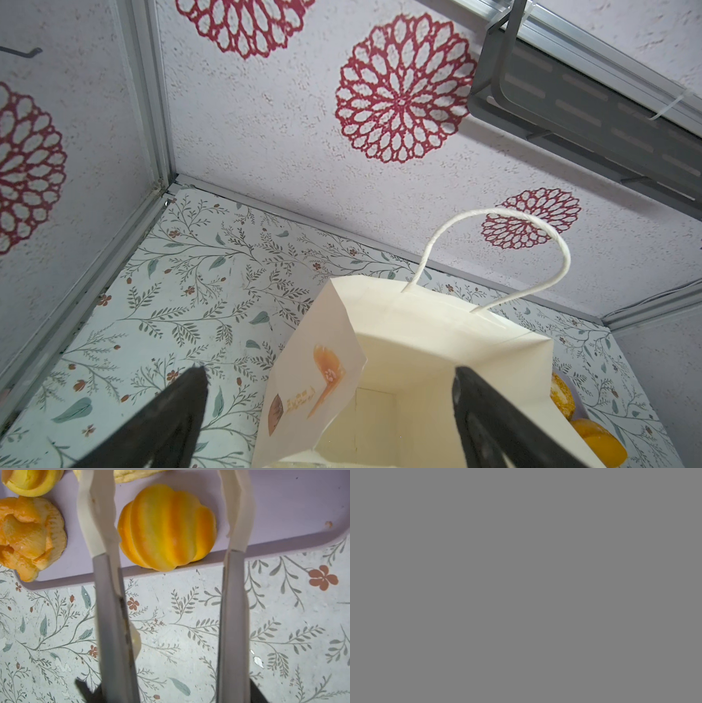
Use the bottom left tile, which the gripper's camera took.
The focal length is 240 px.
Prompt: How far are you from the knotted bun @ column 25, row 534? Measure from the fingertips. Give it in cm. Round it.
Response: Around 22 centimetres to the knotted bun @ column 25, row 534.

